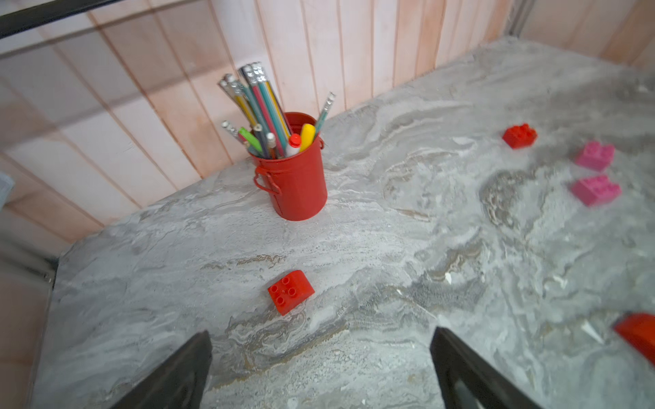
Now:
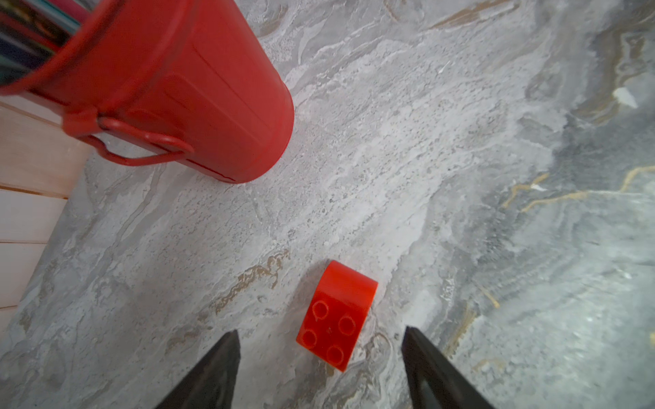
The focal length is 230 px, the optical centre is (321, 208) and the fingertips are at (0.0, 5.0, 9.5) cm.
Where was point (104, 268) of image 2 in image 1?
[199, 216]
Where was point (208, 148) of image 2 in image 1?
[284, 197]
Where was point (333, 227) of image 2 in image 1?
[310, 259]
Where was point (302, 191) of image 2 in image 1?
[307, 237]
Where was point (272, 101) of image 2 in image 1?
[316, 196]
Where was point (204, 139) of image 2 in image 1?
[285, 194]
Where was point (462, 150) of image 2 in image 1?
[379, 260]
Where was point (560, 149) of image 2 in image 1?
[415, 282]
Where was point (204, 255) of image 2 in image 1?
[248, 237]
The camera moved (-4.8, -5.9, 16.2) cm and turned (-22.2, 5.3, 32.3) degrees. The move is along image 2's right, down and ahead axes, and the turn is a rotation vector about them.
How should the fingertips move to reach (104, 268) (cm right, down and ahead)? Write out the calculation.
In image 1: (199, 216)
Lens distortion: small
Corrected for the turn = (199, 216) rotated by (22.2, -5.3, -32.3) degrees = (170, 203)
Shift in x = 170 - 104 = 66 px
Pixels from centre = 170 - 321 = -151 px
Depth = (focal length * move right - pixels from centre * move ahead) / shift = (230 * (-4.8) - (-151) * 16.2) / 66 = (-1104 - (-2446.2)) / 66 = 1342.2 / 66 = 20.3 cm
Right of the camera ≈ -19.2 cm
Down from the camera ≈ 5.0 cm
From the fingertips = (right, down, depth) - fingertips = (-19.2, 5.0, 20.3) - (0.0, 5.0, 9.5) = (-19.2, 0.0, 10.8) cm
Is that point where the fingertips would close? no
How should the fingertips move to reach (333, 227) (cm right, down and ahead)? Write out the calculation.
In image 1: (310, 259)
Lens distortion: small, but non-square pixels can throw off triangulation
Depth by eye ≈ 15.5 cm
Right of the camera = (x - centre x) * depth / focal length = (333 - 321) * 15.5 / 230 = 0.8 cm
Down from the camera = (y - centre y) * depth / focal length = (227 - 208) * 15.5 / 230 = 1.3 cm
From the fingertips = (right, down, depth) - fingertips = (0.8, 1.3, 15.5) - (0.0, 5.0, 9.5) = (0.8, -3.7, 6.0) cm
Is that point where the fingertips would close? no
